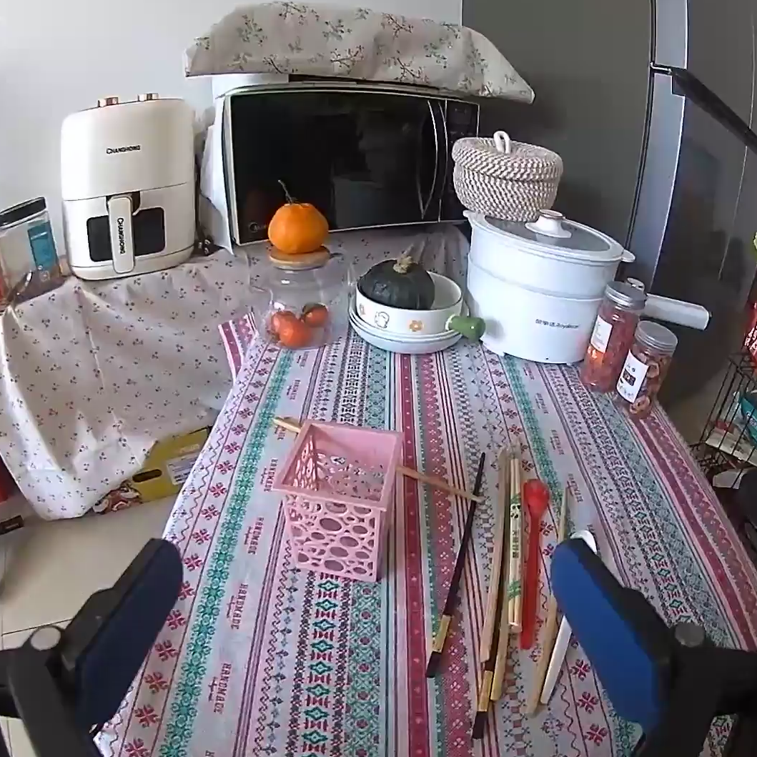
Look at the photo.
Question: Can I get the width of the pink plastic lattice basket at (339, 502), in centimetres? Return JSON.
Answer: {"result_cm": 7.7}

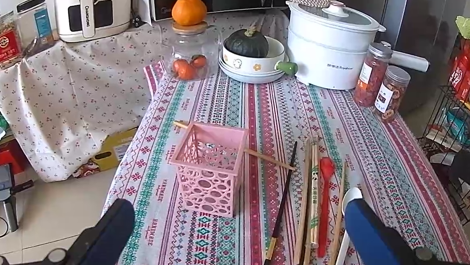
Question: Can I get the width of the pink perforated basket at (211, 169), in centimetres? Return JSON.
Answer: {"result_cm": 8.0}

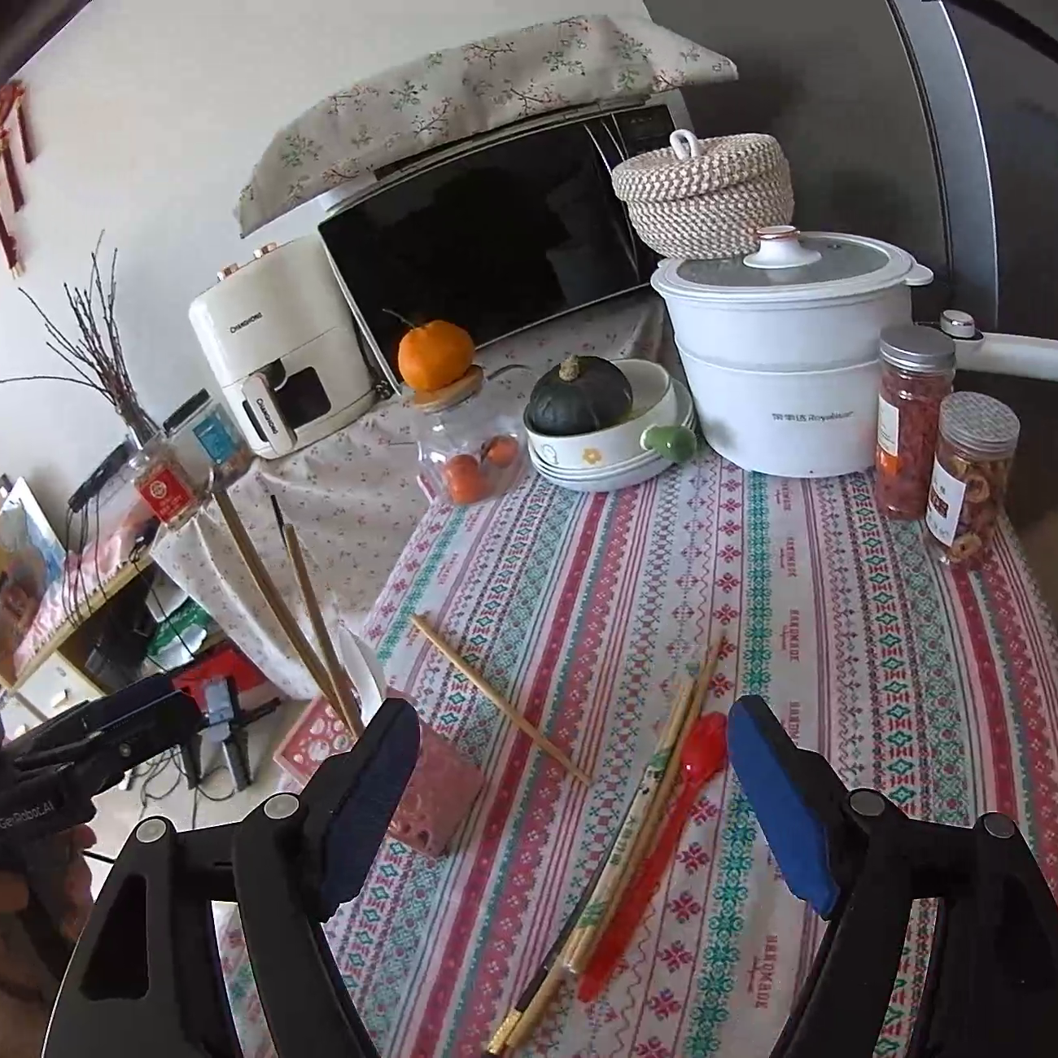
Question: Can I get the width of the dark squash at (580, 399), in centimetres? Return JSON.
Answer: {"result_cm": 9.8}

